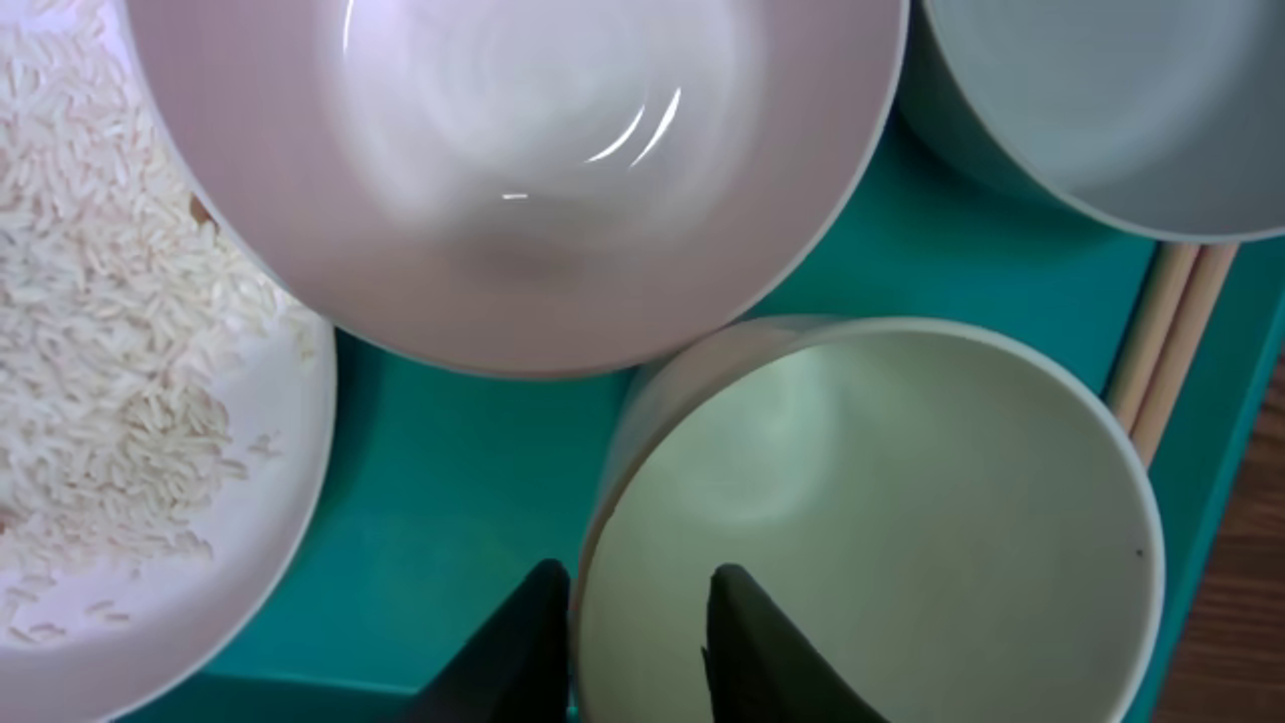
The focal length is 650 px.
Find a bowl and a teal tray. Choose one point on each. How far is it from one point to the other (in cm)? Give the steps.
Bowl: pixel (529, 181), depth: about 14.4 cm
Teal tray: pixel (466, 460), depth: about 16.0 cm
Gap across the image: about 6.7 cm
Depth gap = 16.0 - 14.4 = 1.6 cm
Distance = sqrt(gap across the image^2 + depth gap^2) = sqrt(6.7^2 + 1.6^2) = 6.9 cm
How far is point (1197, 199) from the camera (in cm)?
13.7
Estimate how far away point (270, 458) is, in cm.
15.2
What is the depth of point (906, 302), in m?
0.16
